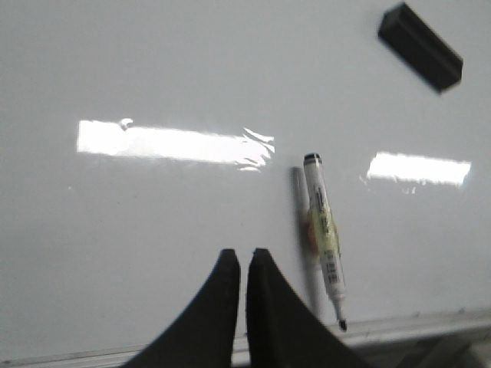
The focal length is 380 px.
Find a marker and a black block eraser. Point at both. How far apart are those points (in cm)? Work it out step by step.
Marker: at (324, 231), depth ≈ 29.6 cm
Black block eraser: at (420, 46), depth ≈ 45.3 cm
Difference across the image ≈ 24.2 cm
Depth difference = 45.3 - 29.6 = 15.7 cm
Total distance = √(difference across the image² + depth difference²) = √(24.2² + 15.7²) = 28.8 cm
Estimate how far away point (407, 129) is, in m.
0.419
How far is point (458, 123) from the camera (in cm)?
47.3
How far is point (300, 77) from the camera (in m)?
0.360
